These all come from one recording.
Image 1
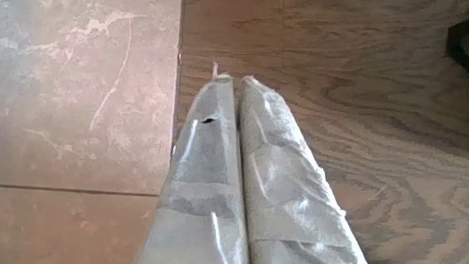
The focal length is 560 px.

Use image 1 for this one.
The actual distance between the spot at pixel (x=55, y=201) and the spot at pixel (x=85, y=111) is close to 11.8 cm.
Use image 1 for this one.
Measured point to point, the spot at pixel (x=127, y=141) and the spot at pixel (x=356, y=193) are 28.8 cm apart.
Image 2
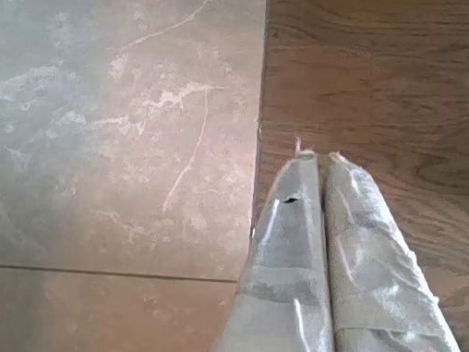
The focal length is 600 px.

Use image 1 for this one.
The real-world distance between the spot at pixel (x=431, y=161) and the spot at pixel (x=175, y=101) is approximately 32.4 cm.
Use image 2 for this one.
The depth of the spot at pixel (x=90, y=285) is 67.5 cm.
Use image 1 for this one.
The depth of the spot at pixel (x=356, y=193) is 68.3 cm.
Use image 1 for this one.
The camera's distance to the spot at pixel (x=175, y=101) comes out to 68.9 cm.
